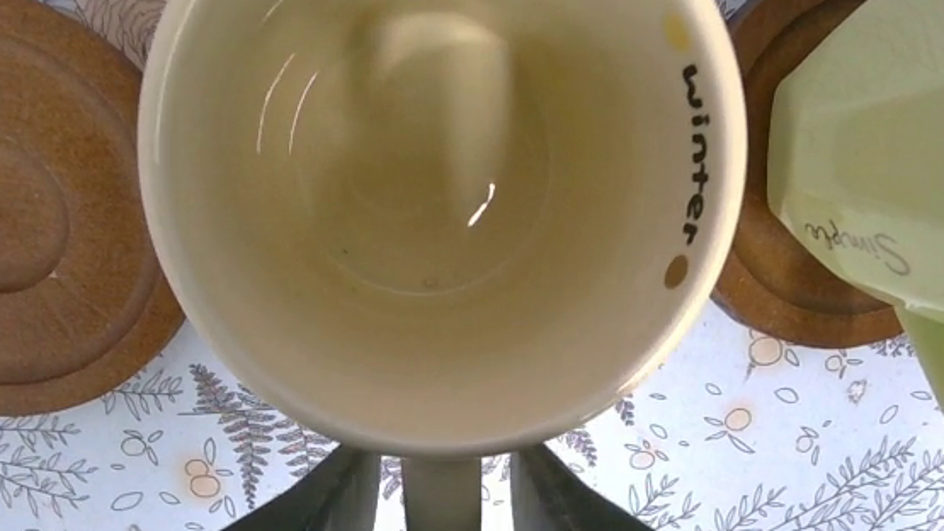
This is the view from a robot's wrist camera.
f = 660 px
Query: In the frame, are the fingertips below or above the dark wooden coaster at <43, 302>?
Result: below
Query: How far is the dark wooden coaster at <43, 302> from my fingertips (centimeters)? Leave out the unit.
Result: 12
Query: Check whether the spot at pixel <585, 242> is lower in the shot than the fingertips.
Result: no
